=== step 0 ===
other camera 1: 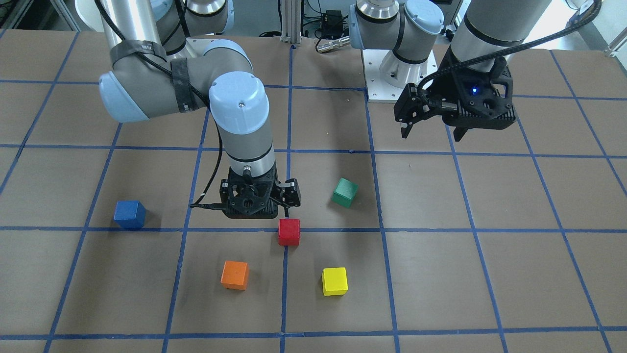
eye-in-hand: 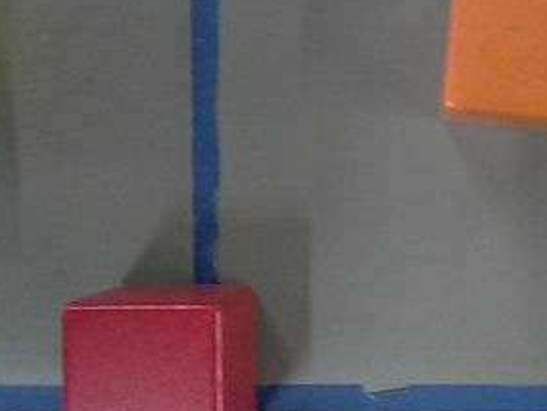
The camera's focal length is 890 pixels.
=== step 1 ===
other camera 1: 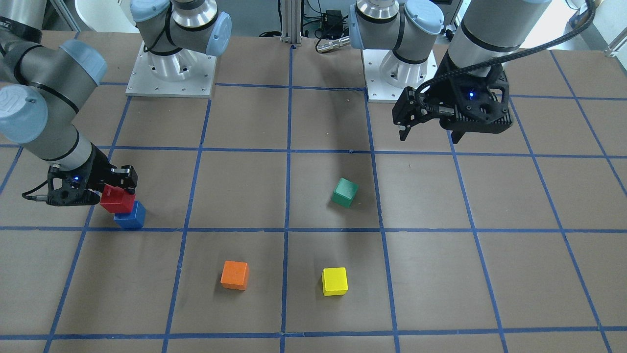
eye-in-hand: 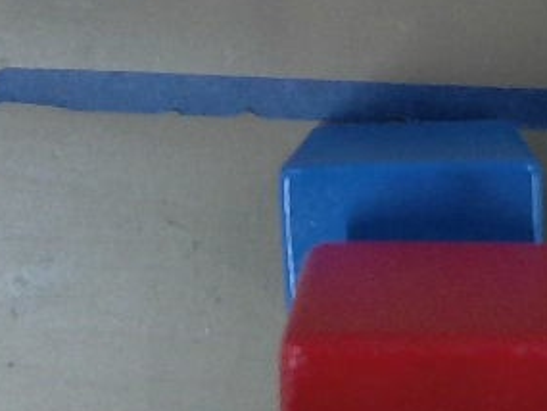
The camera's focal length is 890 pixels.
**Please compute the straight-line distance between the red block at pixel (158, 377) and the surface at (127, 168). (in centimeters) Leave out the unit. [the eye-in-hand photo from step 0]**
7.9

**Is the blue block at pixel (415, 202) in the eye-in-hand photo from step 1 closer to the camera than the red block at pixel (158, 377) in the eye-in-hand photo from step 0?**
Yes.

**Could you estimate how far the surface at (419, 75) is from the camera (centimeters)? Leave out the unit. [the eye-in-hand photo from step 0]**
28.3

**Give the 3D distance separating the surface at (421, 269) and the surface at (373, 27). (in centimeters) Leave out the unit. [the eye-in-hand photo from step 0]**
8.0

